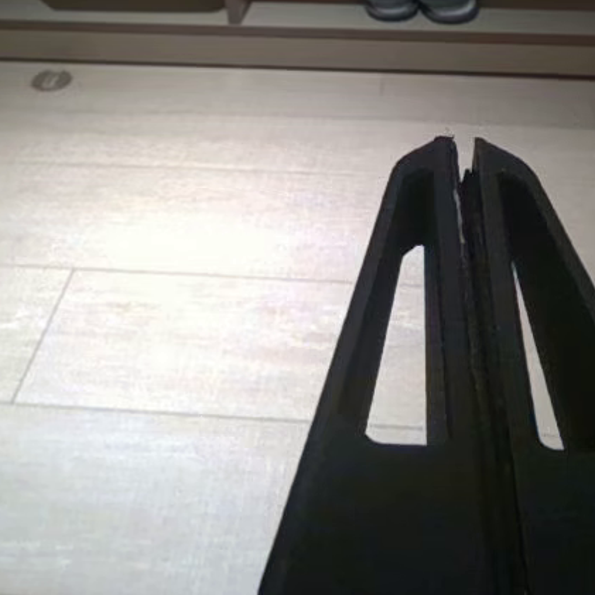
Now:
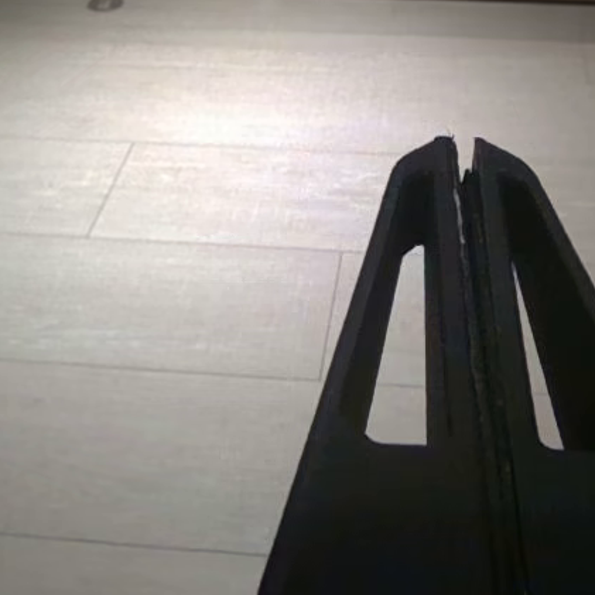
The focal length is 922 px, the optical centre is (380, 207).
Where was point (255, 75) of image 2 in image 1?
[219, 175]
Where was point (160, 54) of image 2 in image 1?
[110, 148]
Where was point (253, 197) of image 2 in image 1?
[214, 343]
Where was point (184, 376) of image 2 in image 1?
out of view
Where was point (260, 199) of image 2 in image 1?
[222, 348]
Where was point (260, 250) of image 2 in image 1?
[221, 421]
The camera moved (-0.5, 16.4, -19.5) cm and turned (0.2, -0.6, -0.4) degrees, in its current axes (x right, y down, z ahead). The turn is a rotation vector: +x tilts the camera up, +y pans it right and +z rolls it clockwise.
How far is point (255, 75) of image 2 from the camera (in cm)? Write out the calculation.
In image 1: (219, 175)
Lens distortion: small
Corrected for the turn = (219, 175) rotated by (-0.2, 0.6, 0.4) degrees = (229, 177)
Parallax in y = 177 − 75 = 102 px
Pixels from centre = 177 − 207 = -30 px
Depth = (focal length × move down − pixels from centre × move ahead) / parallax = (922 × 16.4 − (-30) × (-19.5)) / 102 = (15120.8 − 585) / 102 = 14535.8 / 102 = 142.5 cm
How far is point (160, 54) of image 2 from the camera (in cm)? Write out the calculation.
In image 1: (110, 148)
Lens distortion: small
Corrected for the turn = (110, 148) rotated by (-0.2, 0.6, 0.4) degrees = (121, 150)
Parallax in y = 150 − 54 = 96 px
Pixels from centre = 150 − 207 = -57 px
Depth = (focal length × move down − pixels from centre × move ahead) / parallax = (922 × 16.4 − (-57) × (-19.5)) / 96 = (15120.8 − 1111.5) / 96 = 14009.3 / 96 = 145.9 cm
